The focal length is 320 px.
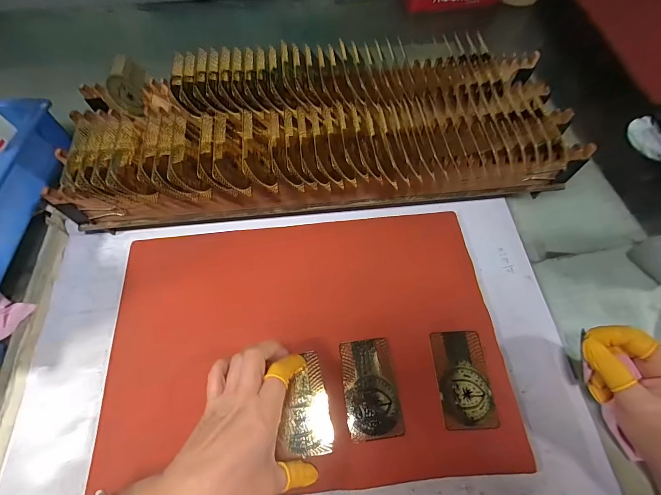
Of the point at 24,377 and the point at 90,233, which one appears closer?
the point at 24,377

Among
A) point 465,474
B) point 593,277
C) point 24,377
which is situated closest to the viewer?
point 465,474

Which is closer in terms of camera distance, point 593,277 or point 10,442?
point 10,442

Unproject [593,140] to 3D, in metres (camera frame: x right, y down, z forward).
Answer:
(0.425, -0.174, 0.515)

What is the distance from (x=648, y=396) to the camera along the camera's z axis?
0.812 feet

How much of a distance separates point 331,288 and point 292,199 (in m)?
0.117

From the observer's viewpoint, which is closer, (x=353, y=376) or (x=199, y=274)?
(x=353, y=376)

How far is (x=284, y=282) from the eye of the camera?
39.8 cm

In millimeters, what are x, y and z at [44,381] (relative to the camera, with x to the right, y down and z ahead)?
(-285, 134, 318)

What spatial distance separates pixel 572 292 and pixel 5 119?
65.2cm

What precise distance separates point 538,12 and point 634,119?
1.036 ft

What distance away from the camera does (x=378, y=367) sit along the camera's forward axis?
1.015ft

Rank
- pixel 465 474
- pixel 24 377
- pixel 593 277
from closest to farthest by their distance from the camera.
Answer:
pixel 465 474
pixel 24 377
pixel 593 277

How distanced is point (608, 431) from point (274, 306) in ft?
1.149

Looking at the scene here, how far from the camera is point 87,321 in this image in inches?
13.63

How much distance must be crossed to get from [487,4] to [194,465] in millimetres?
805

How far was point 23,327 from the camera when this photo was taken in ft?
1.133

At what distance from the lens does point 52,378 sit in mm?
319

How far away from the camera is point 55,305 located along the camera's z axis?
35.3cm

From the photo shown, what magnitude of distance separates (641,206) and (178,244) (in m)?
0.566

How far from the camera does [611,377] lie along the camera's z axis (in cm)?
25.9

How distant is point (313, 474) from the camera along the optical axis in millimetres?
268

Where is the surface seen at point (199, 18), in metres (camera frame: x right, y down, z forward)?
(-0.270, -0.473, 0.658)
